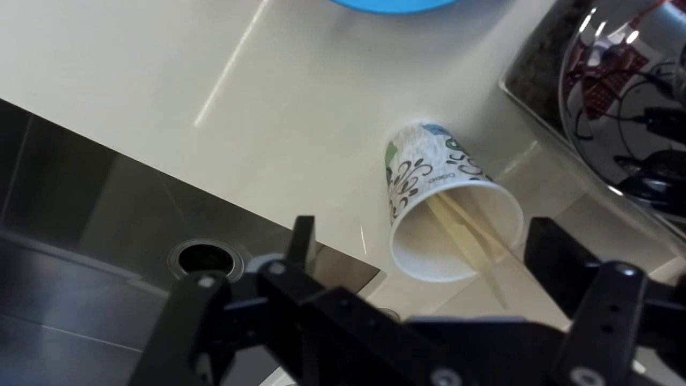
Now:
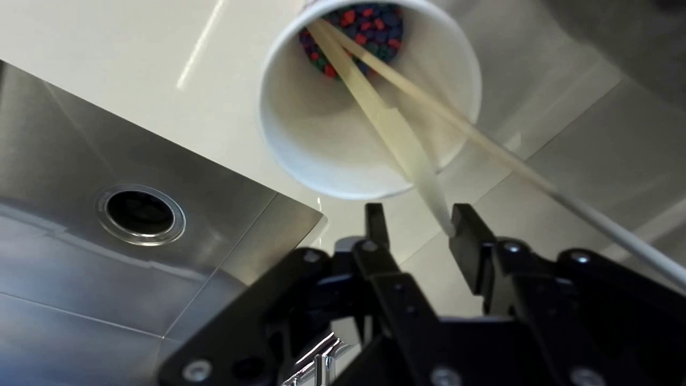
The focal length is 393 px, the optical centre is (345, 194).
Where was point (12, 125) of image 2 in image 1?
[113, 197]
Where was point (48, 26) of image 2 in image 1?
[209, 156]
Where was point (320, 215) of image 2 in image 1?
[377, 270]
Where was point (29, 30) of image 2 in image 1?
[195, 159]
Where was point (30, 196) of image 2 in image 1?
[115, 251]
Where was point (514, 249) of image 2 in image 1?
on the gripper
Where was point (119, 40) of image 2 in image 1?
[256, 163]
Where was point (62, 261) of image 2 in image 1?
[131, 304]
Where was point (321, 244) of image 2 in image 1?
[378, 293]
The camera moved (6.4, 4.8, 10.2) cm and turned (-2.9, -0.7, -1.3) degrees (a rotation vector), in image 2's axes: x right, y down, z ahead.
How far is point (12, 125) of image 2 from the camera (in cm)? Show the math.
Same point in image 1: (113, 197)
Lens distortion: small
Without the rotation = (113, 197) rotated by (2.9, 0.7, 1.3) degrees = (119, 172)
Shift in x = 119 - 12 = 107 px
Pixels from centre = 119 - 345 = -226 px
Depth = (focal length * move right - pixels from centre * move ahead) / shift = (393 * 6.4 - (-226) * 10.2) / 107 = (2515.2 - (-2305.2)) / 107 = 4820.4 / 107 = 45.1 cm
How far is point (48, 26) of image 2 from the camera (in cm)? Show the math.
Same point in image 1: (209, 156)
Lens distortion: small
Without the rotation = (209, 156) rotated by (2.9, 0.7, 1.3) degrees = (215, 133)
Shift in x = 215 - 48 = 167 px
Pixels from centre = 215 - 345 = -130 px
Depth = (focal length * move right - pixels from centre * move ahead) / shift = (393 * 6.4 - (-130) * 10.2) / 167 = (2515.2 - (-1326)) / 167 = 3841.2 / 167 = 23.0 cm
